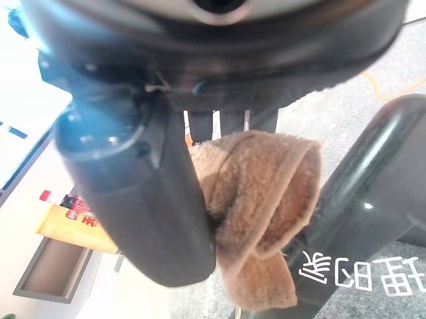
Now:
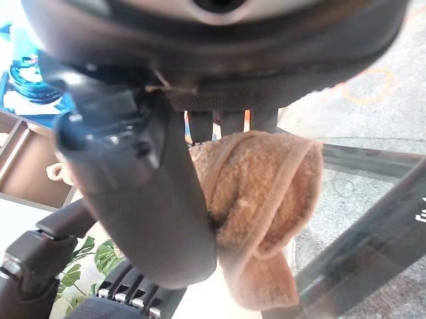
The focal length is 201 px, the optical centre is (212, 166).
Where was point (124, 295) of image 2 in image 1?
out of view
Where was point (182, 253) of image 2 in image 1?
moved
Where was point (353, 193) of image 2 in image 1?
hidden
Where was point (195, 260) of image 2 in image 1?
moved
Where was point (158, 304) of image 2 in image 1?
out of view
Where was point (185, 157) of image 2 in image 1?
on the gripper
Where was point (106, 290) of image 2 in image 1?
out of view
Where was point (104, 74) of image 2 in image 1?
on the gripper
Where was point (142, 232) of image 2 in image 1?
on the gripper
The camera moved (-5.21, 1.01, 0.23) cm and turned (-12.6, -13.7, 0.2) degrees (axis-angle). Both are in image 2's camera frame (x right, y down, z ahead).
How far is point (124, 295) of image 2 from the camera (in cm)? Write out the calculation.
Same point in image 1: out of view, so can't triangulate
Estimated depth ≈ 18.4 cm
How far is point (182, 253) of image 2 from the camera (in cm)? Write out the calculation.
Same point in image 1: it moved, so can't triangulate
Estimated depth ≈ 7.7 cm
